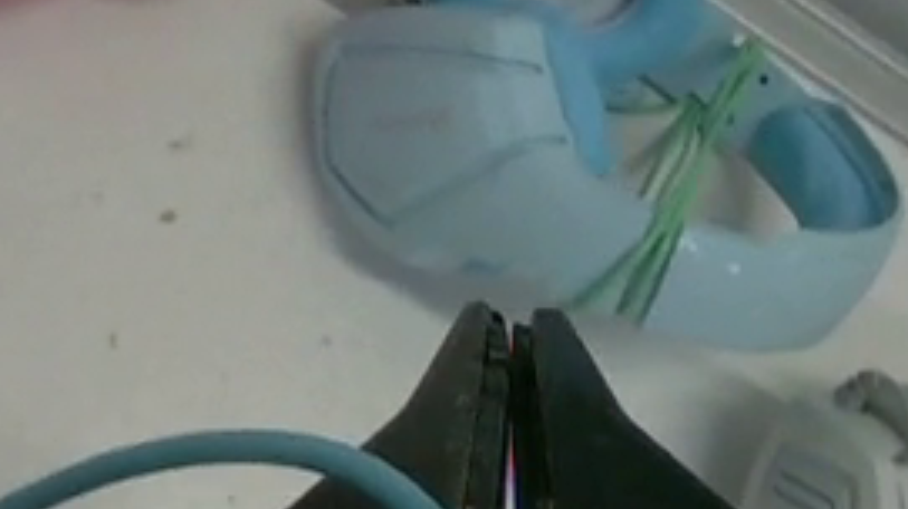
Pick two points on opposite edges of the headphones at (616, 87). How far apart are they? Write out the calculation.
Physical span ≈ 21.0 cm
Endpoints: (352, 18), (883, 157)
Span in the image = √((883 − 352)² + (157 − 18)²) = 549 px
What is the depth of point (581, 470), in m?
0.094
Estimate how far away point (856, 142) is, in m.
0.513
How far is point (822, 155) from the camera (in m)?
0.509
